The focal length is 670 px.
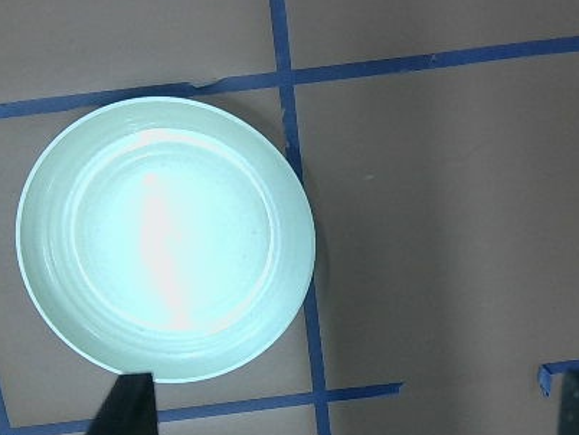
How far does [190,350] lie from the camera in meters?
0.483

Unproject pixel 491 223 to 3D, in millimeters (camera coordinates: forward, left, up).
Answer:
(477, -144, -5)

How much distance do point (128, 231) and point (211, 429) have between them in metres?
0.167

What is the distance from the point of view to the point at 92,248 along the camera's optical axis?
1.537 ft

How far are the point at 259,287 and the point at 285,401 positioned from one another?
0.097m

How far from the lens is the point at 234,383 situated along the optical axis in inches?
19.85

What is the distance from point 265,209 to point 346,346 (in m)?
0.122

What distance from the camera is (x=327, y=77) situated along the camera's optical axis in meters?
0.451

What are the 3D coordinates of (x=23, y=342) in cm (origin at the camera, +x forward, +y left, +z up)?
(49.4, 19.3, -9.1)

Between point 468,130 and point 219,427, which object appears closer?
point 468,130

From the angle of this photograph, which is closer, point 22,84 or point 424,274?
point 22,84

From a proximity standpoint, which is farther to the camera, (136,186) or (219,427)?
(219,427)

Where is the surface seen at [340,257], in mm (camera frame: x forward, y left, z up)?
(481, -37, -28)

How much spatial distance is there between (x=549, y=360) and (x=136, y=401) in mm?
442

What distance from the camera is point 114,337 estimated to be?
1.569 ft

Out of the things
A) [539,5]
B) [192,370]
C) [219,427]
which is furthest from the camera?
[219,427]

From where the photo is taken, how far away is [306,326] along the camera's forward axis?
49.3 centimetres

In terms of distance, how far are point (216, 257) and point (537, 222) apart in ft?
0.753

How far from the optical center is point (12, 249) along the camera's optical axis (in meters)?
0.477

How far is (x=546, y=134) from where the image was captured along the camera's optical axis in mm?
462

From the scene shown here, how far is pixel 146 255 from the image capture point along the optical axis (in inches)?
18.55

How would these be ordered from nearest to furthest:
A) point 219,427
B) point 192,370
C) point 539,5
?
point 539,5
point 192,370
point 219,427

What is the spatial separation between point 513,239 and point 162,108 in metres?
0.261
